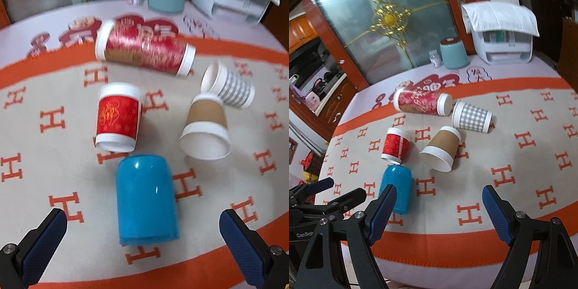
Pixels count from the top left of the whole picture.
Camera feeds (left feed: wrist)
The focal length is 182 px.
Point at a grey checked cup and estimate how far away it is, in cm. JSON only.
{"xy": [230, 85], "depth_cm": 26.8}
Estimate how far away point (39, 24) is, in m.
0.392
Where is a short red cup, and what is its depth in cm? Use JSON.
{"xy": [118, 118], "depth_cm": 22.6}
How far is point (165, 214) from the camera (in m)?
0.197
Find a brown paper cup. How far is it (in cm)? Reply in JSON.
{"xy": [207, 127], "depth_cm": 22.4}
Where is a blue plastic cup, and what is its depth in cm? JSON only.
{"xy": [145, 201], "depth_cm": 19.8}
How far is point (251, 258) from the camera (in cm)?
6.9
